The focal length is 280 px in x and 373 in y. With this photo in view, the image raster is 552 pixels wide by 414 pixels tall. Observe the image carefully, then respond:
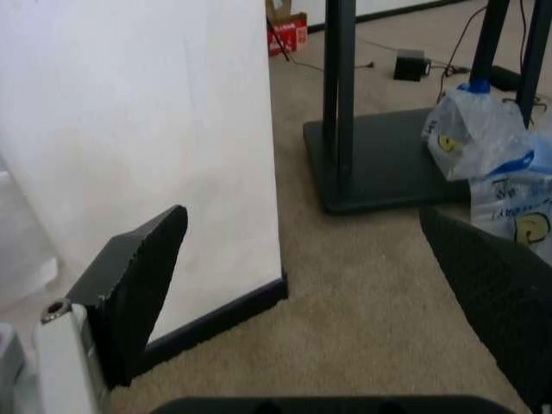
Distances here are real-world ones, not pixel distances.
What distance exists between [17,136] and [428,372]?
2.243 ft

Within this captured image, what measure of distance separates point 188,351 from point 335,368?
0.965ft

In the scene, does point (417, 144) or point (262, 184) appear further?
point (417, 144)

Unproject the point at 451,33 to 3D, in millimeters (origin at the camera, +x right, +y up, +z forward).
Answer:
(1154, 852, 1765)

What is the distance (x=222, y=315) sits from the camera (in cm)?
57.2

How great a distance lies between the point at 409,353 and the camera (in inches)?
21.13

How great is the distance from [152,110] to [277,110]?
92.9 cm

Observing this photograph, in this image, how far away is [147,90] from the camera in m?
0.365

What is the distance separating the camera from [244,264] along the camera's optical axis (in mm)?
545

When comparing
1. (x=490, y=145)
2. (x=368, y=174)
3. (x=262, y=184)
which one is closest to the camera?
(x=262, y=184)

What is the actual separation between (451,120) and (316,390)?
0.578 m

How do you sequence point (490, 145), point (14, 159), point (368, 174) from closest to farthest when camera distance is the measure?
point (14, 159)
point (490, 145)
point (368, 174)

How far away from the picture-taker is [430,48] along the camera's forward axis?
5.235 ft

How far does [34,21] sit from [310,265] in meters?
0.585

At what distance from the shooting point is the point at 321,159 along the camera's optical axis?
2.860 ft

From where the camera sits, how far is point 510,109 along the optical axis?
667 mm

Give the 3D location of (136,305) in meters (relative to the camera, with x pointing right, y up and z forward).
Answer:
(-0.039, -0.021, 0.080)

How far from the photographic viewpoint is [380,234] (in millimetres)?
739

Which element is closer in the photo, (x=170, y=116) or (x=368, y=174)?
(x=170, y=116)

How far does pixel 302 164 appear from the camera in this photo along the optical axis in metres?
0.968

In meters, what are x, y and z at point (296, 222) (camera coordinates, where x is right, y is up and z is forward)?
(0.068, -0.027, 0.783)

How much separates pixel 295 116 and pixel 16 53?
1001mm

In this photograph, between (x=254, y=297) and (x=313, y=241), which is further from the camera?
(x=313, y=241)
